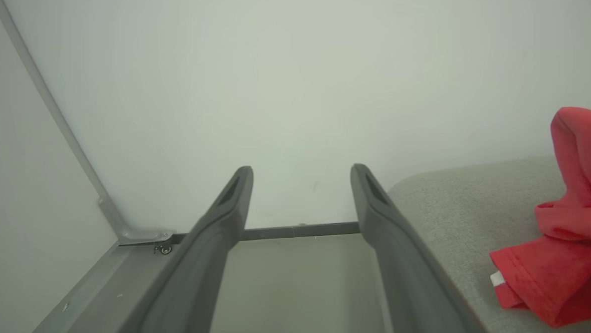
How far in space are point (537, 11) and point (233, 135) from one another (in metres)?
0.77

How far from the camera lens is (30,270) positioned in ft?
2.04

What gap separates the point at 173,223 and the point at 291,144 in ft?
1.94

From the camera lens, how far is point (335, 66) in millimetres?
629

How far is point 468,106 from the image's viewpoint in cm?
63.7

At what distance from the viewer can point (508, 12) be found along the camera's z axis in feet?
1.75

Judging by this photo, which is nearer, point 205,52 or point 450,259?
point 450,259

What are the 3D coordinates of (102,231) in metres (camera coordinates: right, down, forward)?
(-0.719, 0.242, 0.872)

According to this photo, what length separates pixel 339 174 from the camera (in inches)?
30.32

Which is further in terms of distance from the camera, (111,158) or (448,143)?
(111,158)

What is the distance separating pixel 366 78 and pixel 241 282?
2.282 ft

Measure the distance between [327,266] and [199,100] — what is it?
63.2 centimetres

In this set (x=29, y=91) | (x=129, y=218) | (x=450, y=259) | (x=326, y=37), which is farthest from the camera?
(x=129, y=218)

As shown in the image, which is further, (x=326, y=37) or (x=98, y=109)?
(x=98, y=109)

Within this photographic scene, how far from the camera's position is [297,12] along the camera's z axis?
23.00 inches

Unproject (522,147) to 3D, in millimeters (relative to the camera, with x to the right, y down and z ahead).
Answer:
(612, -53, 667)

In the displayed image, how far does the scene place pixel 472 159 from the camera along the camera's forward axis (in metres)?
0.70

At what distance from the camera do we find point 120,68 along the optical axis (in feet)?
2.29

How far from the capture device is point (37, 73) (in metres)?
0.73

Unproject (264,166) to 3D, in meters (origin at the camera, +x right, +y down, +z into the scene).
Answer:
(-0.100, -0.001, 0.786)

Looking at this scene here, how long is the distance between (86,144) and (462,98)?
1.16 m

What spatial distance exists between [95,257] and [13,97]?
55.6 cm

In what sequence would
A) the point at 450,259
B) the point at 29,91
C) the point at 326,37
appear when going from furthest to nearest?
1. the point at 29,91
2. the point at 326,37
3. the point at 450,259
